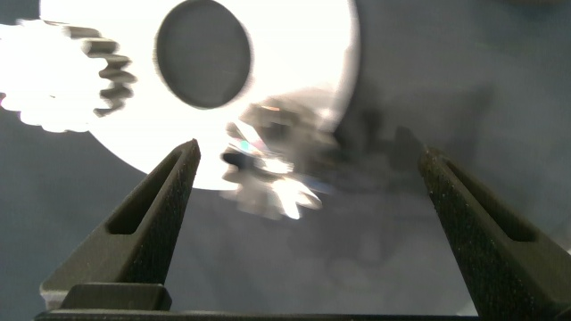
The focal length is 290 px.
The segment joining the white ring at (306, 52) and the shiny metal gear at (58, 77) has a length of 4.3 inches.
